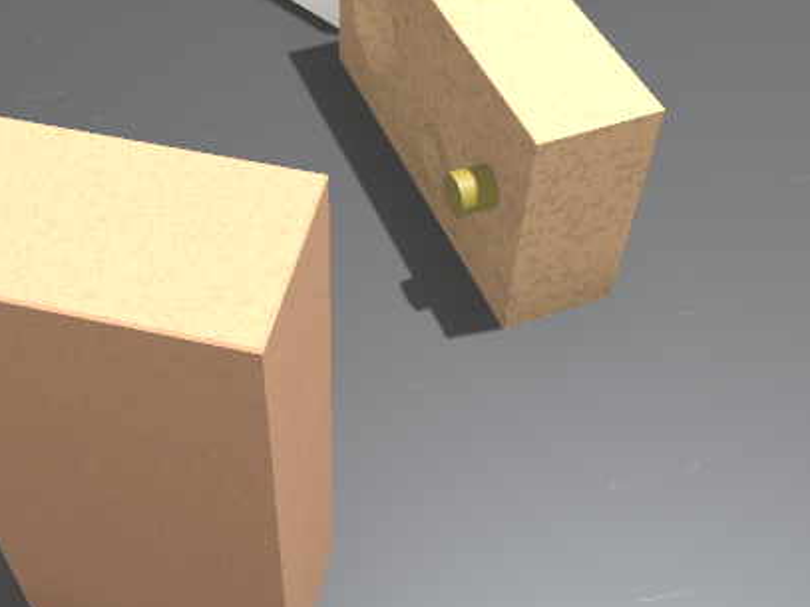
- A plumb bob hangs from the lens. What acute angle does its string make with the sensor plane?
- 50°
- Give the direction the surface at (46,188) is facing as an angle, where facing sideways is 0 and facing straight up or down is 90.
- 90°
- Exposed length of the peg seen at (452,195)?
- 1.5 centimeters
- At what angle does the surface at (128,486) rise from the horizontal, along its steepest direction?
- 90°
